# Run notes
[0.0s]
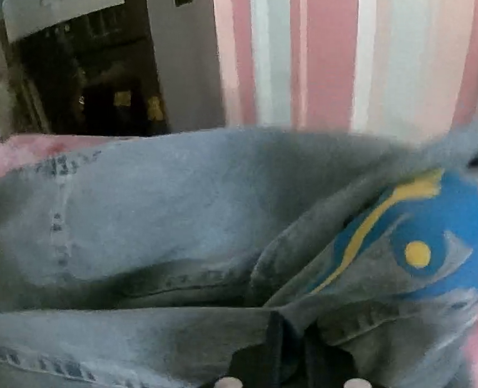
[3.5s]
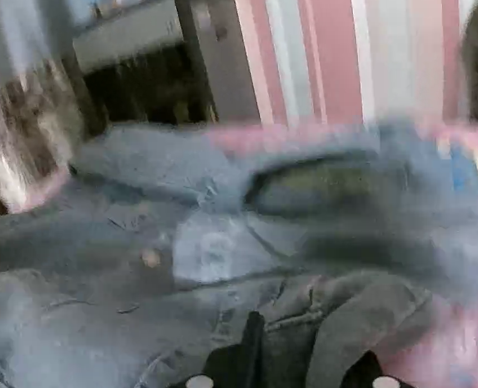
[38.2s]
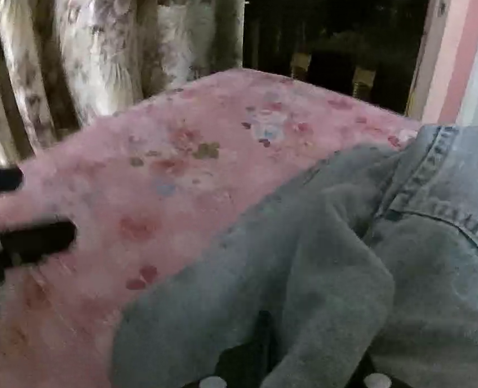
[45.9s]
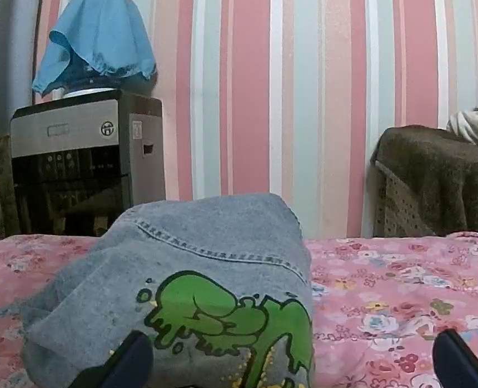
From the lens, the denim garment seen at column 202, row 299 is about 21 cm away.
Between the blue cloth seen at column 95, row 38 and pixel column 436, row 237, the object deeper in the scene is the blue cloth seen at column 95, row 38.
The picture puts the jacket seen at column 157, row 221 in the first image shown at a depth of 20 cm.
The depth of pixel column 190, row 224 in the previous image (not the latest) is 25 cm.
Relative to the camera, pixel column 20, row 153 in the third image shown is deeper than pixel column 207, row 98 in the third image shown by 7 cm.
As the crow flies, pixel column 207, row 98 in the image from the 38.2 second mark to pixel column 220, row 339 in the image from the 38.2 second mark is 37 cm.
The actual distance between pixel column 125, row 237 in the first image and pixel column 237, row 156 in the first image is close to 8 cm.
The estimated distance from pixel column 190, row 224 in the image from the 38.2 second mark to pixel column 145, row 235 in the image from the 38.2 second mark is 3 cm.
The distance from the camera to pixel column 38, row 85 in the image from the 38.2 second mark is 48 cm.
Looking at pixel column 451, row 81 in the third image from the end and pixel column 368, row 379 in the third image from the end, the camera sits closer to pixel column 368, row 379 in the third image from the end.
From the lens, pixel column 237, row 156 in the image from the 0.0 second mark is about 21 cm away.
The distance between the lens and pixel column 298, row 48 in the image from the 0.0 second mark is 73 cm.
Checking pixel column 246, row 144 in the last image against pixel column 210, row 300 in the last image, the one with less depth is pixel column 210, row 300 in the last image.
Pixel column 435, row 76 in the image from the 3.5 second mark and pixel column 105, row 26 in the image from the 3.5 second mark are 87 cm apart.
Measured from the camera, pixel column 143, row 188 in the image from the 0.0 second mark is 20 cm away.
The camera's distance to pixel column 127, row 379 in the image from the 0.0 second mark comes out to 13 cm.
